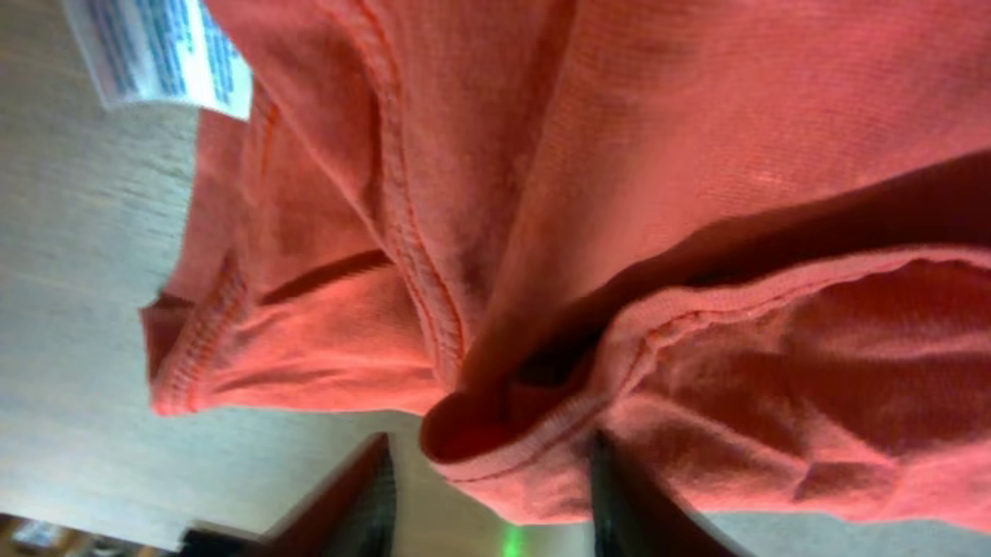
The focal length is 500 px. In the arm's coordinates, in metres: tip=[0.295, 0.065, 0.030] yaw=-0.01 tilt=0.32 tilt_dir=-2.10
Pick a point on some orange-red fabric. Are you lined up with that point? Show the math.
Orange-red fabric: pixel (573, 217)
Going straight down, the gripper lands at: (492, 457)
Error right in the picture ≈ 0.010 m
Error up in the picture ≈ 0.049 m
Picture right, in the arm's axes = (cos(yaw), sin(yaw)) = (cos(-0.01), sin(-0.01)) = (1.000, -0.010)
Picture up, in the arm's axes = (-sin(yaw), cos(yaw)) = (0.010, 1.000)
Move = error right × picture right + error up × picture up = 0.010 × (1.000, -0.010) + 0.049 × (0.010, 1.000) = (0.010, 0.049) m
New position = tip + move = (0.295, 0.065) + (0.010, 0.049) = (0.305, 0.114) m
Distance to move = √(0.010² + 0.049²) = 0.050 m
Lined up (within 0.02 m)? 0.050 ≥ 0.02, so no
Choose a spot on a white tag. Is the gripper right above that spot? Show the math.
White tag: pixel (160, 54)
Going straight down, the gripper lands at: (492, 457)
Error right in the picture ≈ -0.060 m
Error up in the picture ≈ 0.062 m
Picture right, in the arm's axes = (cos(yaw), sin(yaw)) = (cos(-0.01), sin(-0.01)) = (1.000, -0.010)
Picture up, in the arm's axes = (-sin(yaw), cos(yaw)) = (0.010, 1.000)
Move = error right × picture right + error up × picture up = -0.060 × (1.000, -0.010) + 0.062 × (0.010, 1.000) = (-0.059, 0.063) m
New position = tip + move = (0.295, 0.065) + (-0.059, 0.063) = (0.236, 0.128) m
Distance to move = √((-0.059)² + 0.063²) = 0.086 m
Lined up (within 0.02 m)? 0.086 ≥ 0.02, so no
